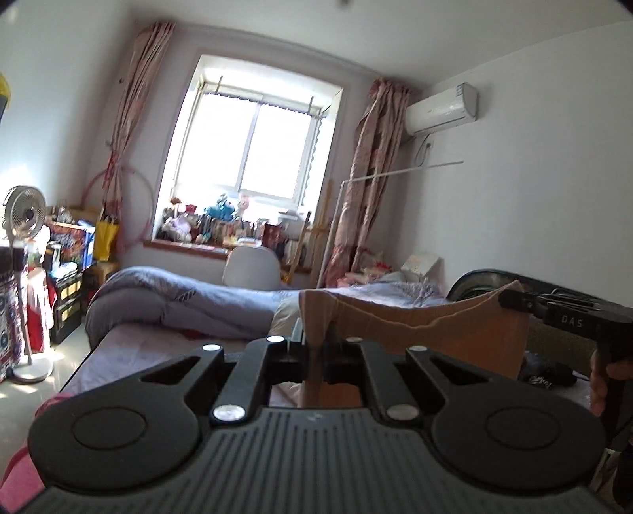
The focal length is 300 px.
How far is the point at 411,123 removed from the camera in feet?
8.037

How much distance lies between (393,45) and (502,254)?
1.860 meters

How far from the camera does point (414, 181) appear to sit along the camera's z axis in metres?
2.558

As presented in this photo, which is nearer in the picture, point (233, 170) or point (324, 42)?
point (324, 42)

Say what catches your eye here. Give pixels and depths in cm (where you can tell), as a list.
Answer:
- bed [131, 340]: 84.5 cm
- tan ribbed garment [455, 336]
- standing fan [24, 214]
- air conditioner [439, 107]: 205.2 cm
- rumpled grey-blue quilt [190, 301]: 106.8 cm

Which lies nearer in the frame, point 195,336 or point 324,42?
point 195,336

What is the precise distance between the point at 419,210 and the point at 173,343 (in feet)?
7.172

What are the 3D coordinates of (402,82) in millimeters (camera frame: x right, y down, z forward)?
(846, -1761, 2508)

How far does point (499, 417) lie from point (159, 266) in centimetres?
267.0

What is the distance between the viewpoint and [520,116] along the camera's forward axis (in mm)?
1446

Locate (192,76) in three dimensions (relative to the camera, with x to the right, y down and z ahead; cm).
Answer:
(-113.4, -163.1, 212.5)

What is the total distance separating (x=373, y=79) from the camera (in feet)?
8.350

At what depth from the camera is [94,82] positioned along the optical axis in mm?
1539

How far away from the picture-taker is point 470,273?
1752 millimetres

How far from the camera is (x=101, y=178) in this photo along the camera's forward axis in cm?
198.2

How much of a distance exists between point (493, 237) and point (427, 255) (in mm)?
665

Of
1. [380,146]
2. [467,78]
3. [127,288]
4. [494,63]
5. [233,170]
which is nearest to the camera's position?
[127,288]

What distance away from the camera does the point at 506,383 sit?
2.57 inches
